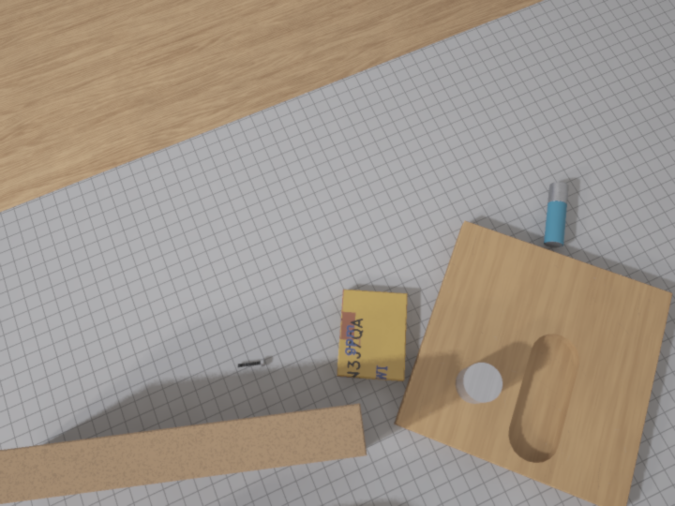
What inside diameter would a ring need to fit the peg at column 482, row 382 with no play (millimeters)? 25
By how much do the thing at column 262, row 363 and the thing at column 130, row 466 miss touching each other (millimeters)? 36
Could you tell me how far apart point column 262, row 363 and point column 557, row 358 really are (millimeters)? 214
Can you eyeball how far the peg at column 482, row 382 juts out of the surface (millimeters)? 28
